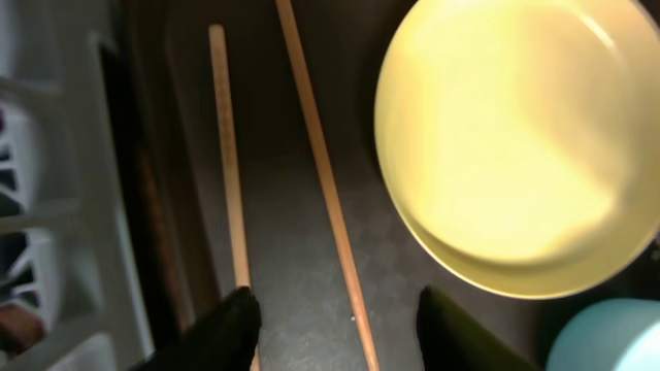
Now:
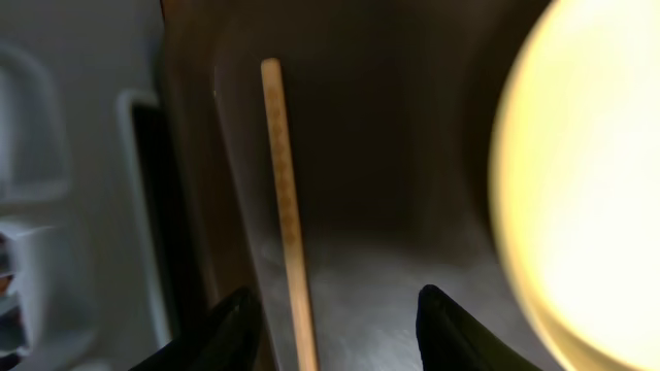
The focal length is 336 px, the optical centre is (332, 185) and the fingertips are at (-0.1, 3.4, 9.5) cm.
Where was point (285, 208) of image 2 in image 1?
[225, 139]
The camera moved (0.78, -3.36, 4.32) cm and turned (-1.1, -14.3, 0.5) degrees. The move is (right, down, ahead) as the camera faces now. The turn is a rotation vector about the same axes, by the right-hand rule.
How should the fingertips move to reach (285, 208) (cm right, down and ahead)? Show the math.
Match in image 1: (225, 139)
Lens distortion: small
Corrected for the turn = (225, 139) rotated by (1.1, 14.3, -0.5) degrees = (312, 135)
Disparity in y = 135 − 208 = -73 px
Pixels from centre = 135 − 185 = -50 px
Depth = (focal length × move down − pixels from centre × move ahead) ÷ disparity = (336 × (-3.36) − (-50) × 4.32) ÷ (-73) = (-1128.96 − (-216)) ÷ (-73) = -912.96 ÷ (-73) = 12.5 cm
Right of the camera = (x − centre x) × depth ÷ focal length = (285 − 332) × 12.5 ÷ 336 = -1.7 cm
Down from the camera = (y − centre y) × depth ÷ focal length = (208 − 185) × 12.5 ÷ 336 = 0.9 cm
From the fingertips = (right, down, depth) − fingertips = (-1.7, 0.9, 12.5) − (-0.1, 3.4, 9.5) = (-1.6, -2.5, 3.0) cm
Would the fingertips close on that exact spot? no
